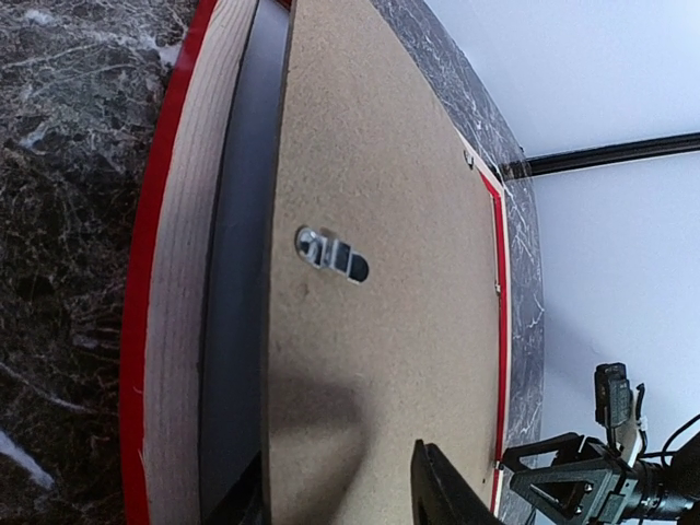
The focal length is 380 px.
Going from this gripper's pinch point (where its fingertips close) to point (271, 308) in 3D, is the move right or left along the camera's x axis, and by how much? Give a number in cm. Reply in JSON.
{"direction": "left", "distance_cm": 1.7}

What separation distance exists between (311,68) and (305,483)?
11.1cm

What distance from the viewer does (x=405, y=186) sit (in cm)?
14.5

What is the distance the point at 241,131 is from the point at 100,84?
5.0 cm

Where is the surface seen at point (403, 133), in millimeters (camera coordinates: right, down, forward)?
(27, -55, 153)

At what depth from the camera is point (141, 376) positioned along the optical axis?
8.8cm

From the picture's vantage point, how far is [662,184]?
57.1 centimetres

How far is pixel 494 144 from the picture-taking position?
44.7 centimetres

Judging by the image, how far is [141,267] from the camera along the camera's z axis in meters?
0.09

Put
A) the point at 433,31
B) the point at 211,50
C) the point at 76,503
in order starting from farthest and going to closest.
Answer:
the point at 433,31 > the point at 211,50 > the point at 76,503

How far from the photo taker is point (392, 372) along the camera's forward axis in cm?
12.0

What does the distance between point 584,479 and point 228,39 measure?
0.35 meters

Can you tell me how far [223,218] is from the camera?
0.363 ft

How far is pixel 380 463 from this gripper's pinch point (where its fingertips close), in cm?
2.2

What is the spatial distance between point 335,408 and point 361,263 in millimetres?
42

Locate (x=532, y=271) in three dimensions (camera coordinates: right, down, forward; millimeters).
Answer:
(313, 13, 559)

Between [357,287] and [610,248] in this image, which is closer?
[357,287]

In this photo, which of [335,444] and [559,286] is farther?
[559,286]

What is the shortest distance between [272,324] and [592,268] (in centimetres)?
78.1

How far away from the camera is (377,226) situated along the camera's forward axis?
0.12 m

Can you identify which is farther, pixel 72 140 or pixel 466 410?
pixel 466 410

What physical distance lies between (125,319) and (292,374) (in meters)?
0.05

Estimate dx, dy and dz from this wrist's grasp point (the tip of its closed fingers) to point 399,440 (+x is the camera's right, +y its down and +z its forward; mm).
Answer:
(19, 9, 30)

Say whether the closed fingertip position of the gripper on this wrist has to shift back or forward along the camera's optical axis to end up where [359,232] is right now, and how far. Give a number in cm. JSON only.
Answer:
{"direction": "forward", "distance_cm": 1.8}

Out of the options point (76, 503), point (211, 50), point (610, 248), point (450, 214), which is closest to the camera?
point (76, 503)

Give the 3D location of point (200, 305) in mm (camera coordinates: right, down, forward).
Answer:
(-39, 12, 101)

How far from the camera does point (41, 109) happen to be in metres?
0.07
